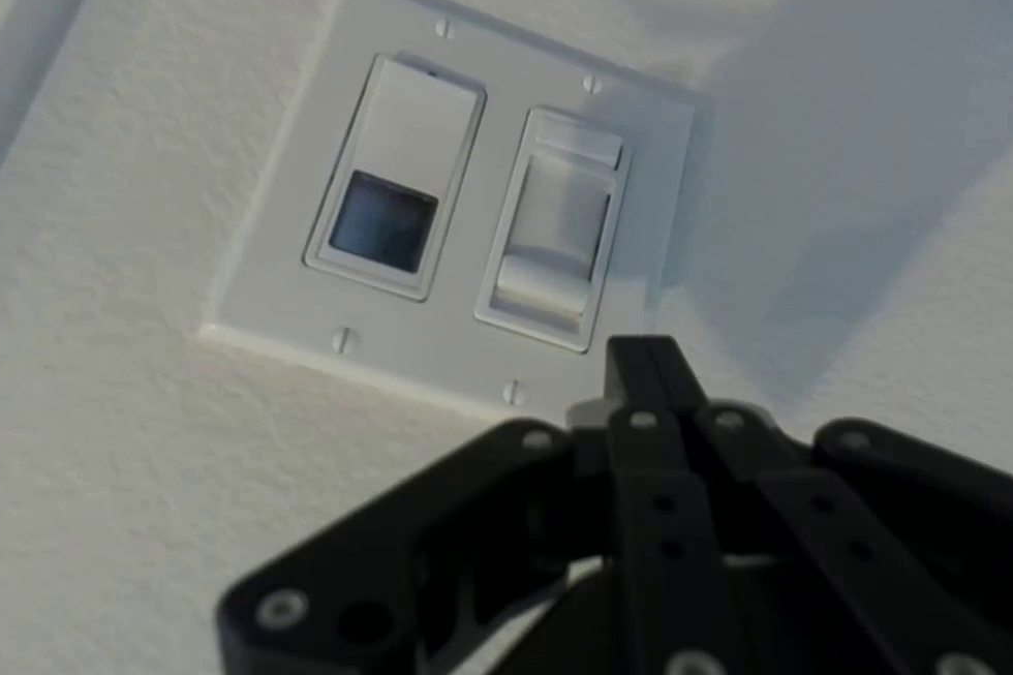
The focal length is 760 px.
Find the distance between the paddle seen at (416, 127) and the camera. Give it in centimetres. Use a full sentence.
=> The depth of the paddle seen at (416, 127) is 21.2 centimetres.
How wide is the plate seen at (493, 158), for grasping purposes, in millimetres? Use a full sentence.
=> Measured across, the plate seen at (493, 158) comes to 114 millimetres.
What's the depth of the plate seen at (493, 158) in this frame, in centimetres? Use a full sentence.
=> The distance from the camera to the plate seen at (493, 158) is 21.5 centimetres.
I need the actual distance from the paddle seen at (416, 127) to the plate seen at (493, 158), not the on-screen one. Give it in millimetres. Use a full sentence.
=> The distance from the paddle seen at (416, 127) to the plate seen at (493, 158) is 23 millimetres.
